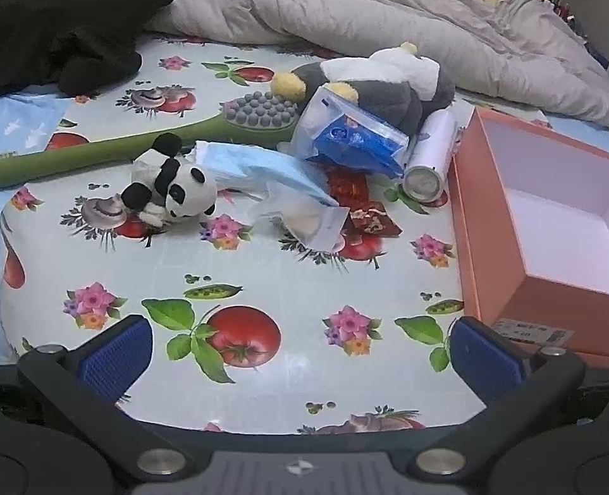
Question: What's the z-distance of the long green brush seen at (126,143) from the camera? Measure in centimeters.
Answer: 56.3

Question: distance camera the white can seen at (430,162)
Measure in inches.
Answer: 24.1

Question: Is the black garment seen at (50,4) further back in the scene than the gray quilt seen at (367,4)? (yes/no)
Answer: no

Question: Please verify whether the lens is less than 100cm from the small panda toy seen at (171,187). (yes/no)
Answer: yes

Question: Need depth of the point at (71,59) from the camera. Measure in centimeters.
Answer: 62.5

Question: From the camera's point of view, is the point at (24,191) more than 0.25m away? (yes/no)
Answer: yes

